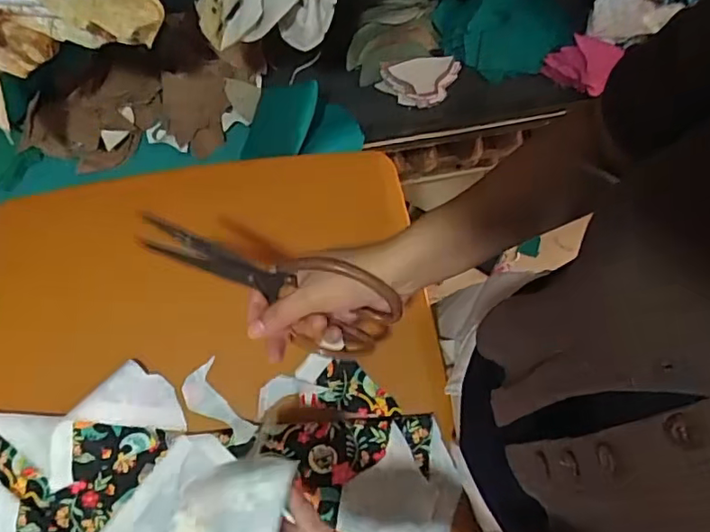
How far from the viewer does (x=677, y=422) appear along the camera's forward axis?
0.215m

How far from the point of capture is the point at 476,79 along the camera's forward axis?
77.6 centimetres

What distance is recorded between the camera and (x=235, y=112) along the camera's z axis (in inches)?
30.33

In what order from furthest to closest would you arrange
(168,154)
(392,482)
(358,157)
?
(168,154), (358,157), (392,482)

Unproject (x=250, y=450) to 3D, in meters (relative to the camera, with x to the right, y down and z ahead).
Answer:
(-0.098, 0.172, 0.528)

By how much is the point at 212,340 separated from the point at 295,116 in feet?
1.319

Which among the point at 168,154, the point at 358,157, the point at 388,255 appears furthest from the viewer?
the point at 168,154

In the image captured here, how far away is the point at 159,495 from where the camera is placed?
0.532m

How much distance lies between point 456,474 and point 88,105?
64.6 centimetres

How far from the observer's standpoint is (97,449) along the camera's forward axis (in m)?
0.535

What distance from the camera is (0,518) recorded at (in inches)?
20.51

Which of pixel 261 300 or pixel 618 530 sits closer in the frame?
pixel 618 530

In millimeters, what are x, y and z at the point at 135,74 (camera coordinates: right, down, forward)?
(-301, -264, 773)

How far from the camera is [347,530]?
19.82 inches

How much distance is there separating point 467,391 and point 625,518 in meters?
0.225

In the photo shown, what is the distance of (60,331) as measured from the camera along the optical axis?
864 mm

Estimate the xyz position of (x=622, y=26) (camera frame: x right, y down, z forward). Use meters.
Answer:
(0.355, -0.318, 0.747)

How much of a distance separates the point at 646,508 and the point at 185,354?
2.657 feet

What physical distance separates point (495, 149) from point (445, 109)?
0.271m

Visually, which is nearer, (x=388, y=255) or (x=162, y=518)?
(x=388, y=255)

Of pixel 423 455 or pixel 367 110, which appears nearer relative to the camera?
pixel 423 455

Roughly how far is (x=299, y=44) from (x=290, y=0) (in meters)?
0.064

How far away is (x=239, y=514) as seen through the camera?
0.321 metres
